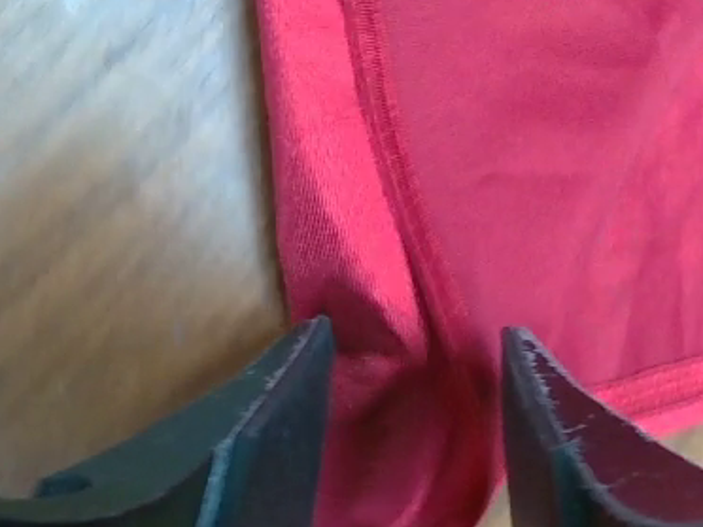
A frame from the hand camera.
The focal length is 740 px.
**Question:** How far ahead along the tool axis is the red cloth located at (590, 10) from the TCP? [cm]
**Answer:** 8.3 cm

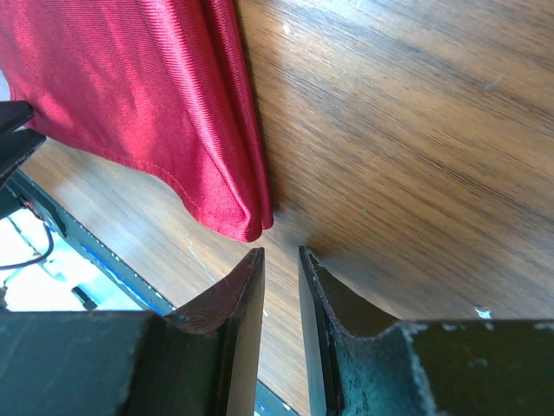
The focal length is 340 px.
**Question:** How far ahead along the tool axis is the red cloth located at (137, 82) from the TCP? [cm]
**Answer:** 4.6 cm

